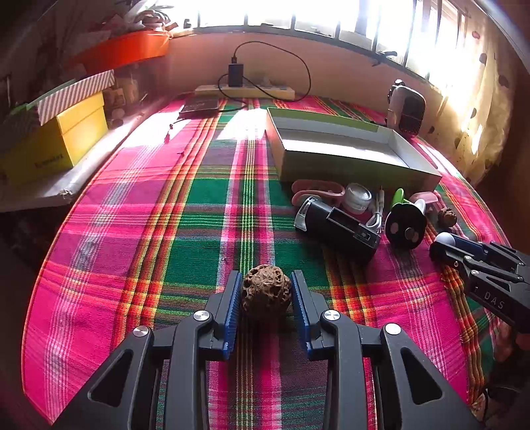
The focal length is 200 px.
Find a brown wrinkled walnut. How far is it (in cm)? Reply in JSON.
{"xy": [265, 294], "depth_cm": 9.9}
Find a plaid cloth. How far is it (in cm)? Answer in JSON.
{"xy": [190, 206], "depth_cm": 17.0}
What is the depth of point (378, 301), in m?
0.123
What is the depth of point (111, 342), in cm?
8.6
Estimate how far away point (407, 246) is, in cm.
15.3
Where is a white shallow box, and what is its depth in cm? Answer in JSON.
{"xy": [311, 145], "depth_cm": 26.4}
